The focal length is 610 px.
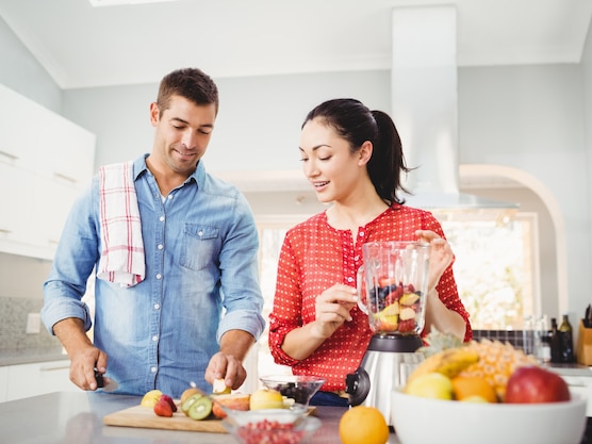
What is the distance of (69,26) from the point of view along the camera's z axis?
3.83m

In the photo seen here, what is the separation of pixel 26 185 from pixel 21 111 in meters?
0.41

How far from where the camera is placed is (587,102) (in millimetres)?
3548

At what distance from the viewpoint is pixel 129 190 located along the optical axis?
174cm

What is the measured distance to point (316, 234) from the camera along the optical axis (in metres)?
1.53

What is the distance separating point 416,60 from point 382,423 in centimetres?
299

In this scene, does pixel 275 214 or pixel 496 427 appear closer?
pixel 496 427

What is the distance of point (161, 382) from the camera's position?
166cm

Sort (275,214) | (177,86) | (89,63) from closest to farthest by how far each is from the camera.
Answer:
(177,86)
(89,63)
(275,214)

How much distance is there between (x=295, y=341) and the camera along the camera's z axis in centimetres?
136

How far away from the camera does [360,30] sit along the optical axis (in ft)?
12.1

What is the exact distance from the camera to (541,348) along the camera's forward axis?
369cm

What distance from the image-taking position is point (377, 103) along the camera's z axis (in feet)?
12.7

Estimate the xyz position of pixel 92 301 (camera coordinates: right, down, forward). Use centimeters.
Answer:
(-134, 53, 402)

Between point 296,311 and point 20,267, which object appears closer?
point 296,311

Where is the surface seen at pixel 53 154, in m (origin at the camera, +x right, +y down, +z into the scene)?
(-1.45, -0.40, 3.64)

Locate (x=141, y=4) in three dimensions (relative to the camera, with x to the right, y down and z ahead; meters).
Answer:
(-0.92, -1.29, 3.61)

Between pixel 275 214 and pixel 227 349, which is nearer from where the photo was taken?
pixel 227 349

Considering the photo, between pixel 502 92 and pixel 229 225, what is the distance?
2.57 m

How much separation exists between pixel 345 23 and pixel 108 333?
8.44ft

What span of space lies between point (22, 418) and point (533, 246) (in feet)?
19.4

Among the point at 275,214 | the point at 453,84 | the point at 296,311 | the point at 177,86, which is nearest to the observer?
the point at 296,311
